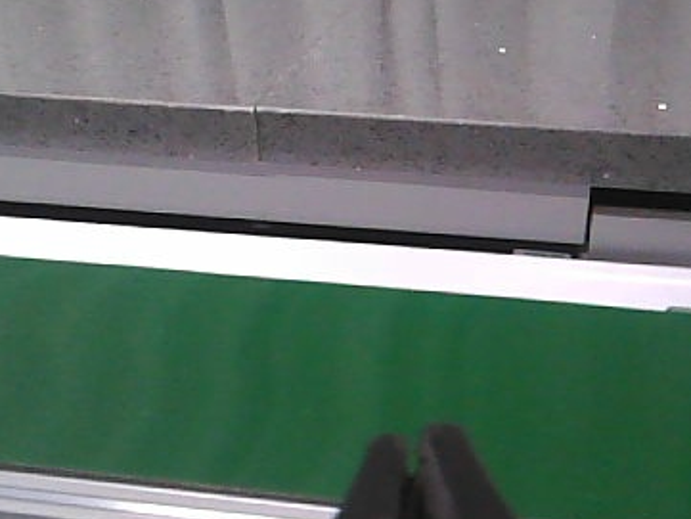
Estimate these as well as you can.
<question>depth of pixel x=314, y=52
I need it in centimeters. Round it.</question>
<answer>around 74 centimeters</answer>
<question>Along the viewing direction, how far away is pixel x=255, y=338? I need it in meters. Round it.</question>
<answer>around 0.43 meters</answer>
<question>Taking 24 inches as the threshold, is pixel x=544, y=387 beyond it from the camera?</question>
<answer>no</answer>
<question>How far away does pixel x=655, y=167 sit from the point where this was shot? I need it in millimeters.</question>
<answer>around 579 millimeters</answer>
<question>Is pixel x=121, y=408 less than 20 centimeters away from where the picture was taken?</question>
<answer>no</answer>
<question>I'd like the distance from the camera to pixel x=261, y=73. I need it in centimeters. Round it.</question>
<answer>around 69 centimeters</answer>
